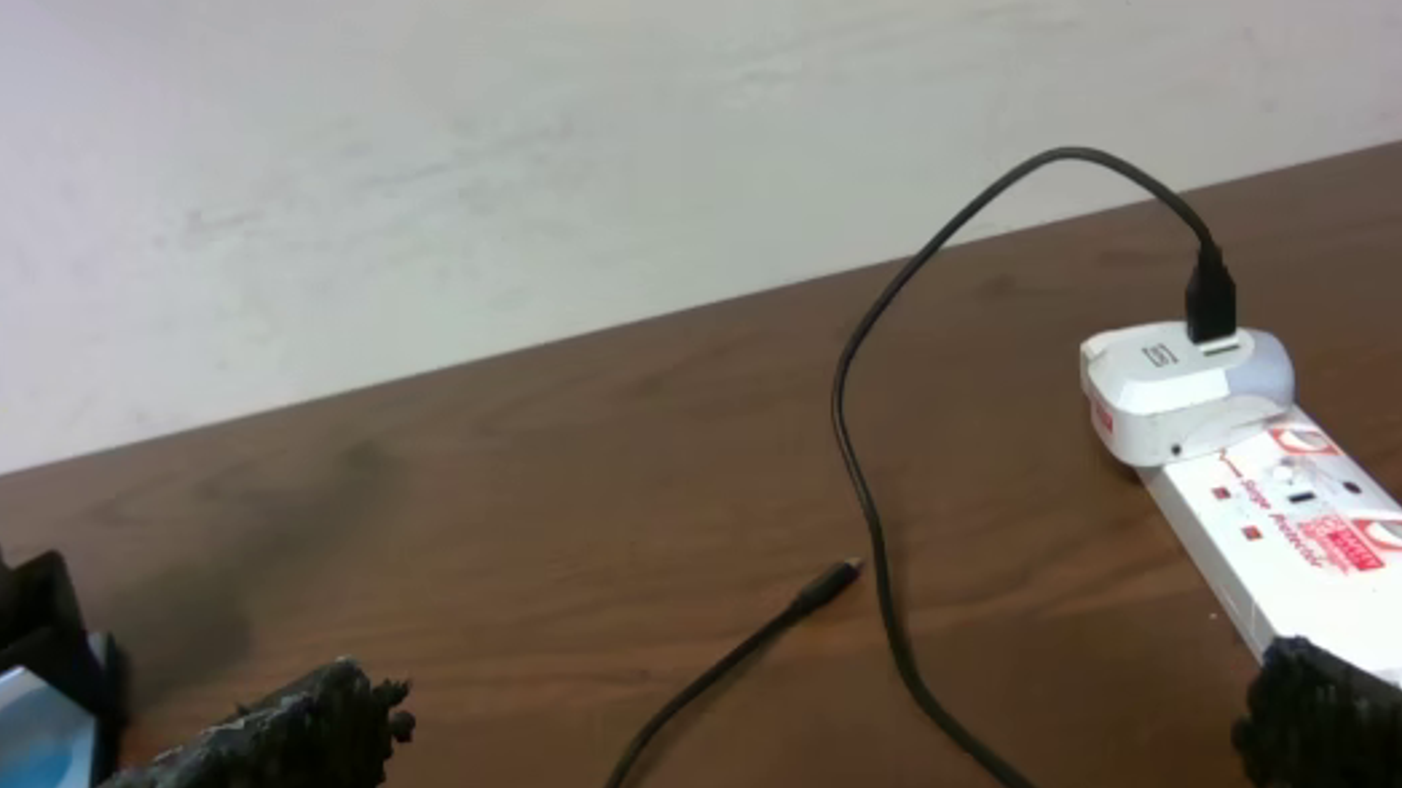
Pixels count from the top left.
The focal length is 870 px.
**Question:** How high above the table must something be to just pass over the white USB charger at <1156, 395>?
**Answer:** roughly 5.8cm

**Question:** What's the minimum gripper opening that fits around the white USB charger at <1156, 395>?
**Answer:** roughly 7.1cm

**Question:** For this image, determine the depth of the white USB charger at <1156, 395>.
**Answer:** roughly 31.9cm

